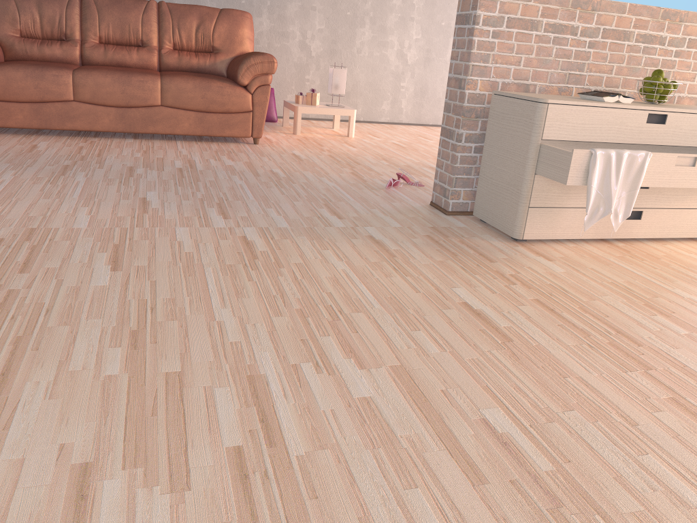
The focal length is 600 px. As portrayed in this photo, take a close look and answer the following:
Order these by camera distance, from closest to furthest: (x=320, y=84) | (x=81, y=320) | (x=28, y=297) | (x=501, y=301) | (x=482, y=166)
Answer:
(x=81, y=320), (x=28, y=297), (x=501, y=301), (x=482, y=166), (x=320, y=84)

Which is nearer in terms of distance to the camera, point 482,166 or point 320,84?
point 482,166

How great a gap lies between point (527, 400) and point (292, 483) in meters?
0.62

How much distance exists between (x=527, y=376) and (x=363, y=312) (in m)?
0.51

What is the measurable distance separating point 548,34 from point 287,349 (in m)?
2.12

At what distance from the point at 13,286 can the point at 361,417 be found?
1144 mm

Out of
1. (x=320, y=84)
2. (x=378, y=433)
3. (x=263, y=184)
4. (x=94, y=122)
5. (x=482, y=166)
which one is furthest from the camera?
(x=320, y=84)

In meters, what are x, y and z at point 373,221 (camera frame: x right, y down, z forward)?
(0.11, -0.18, 2.76)

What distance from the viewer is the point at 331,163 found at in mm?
4074

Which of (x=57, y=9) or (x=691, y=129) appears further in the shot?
(x=57, y=9)

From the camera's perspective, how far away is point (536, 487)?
112 centimetres

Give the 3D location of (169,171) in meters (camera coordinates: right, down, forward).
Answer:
(-1.01, -0.51, 3.40)

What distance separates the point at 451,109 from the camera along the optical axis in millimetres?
2935

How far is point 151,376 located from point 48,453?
0.30 metres

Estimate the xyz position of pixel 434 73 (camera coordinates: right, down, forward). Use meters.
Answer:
(0.93, -2.03, 6.55)

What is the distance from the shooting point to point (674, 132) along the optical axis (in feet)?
8.76

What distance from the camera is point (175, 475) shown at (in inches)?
42.0

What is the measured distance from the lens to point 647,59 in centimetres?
303

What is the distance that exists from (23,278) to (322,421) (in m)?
1.12

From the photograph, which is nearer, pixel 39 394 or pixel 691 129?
pixel 39 394

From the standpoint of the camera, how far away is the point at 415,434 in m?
1.24

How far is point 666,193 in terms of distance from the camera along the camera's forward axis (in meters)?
2.77

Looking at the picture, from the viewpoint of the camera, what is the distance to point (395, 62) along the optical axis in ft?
20.9
